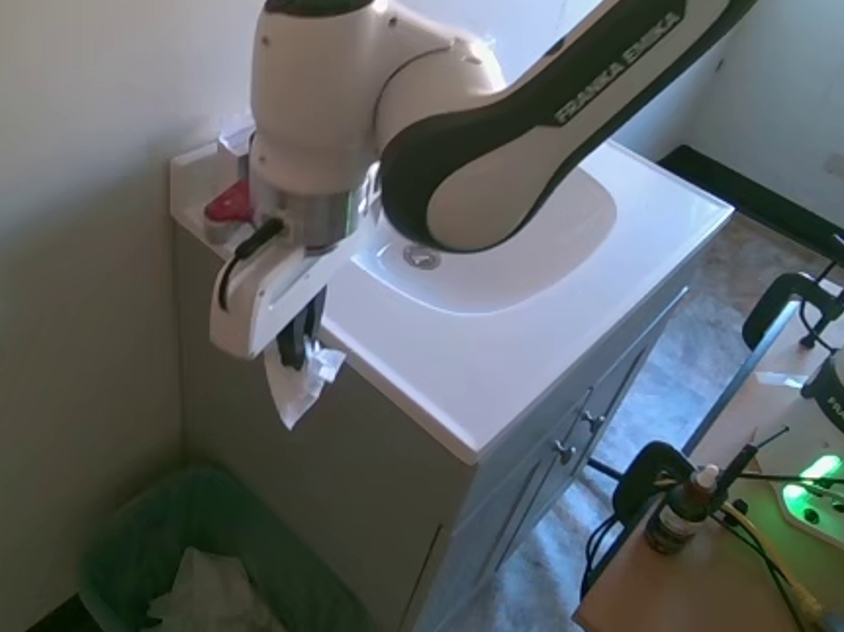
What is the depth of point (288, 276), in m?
0.587
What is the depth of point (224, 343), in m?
0.577
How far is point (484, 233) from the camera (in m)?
0.465
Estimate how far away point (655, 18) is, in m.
0.414
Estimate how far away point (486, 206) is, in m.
0.452
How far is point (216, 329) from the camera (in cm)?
57.4
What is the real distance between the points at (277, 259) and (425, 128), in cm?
16.3
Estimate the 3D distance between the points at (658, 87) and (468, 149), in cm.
11.4
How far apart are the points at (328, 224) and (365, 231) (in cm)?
12.4
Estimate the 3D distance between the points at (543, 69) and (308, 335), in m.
0.340
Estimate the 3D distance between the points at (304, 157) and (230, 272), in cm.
9.4
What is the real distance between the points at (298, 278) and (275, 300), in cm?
3.1
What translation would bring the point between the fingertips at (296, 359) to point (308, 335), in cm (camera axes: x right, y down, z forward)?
1.3, -2.4, -2.7
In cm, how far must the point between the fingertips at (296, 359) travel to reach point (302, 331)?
5.3
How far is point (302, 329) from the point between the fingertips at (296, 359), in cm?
5.6
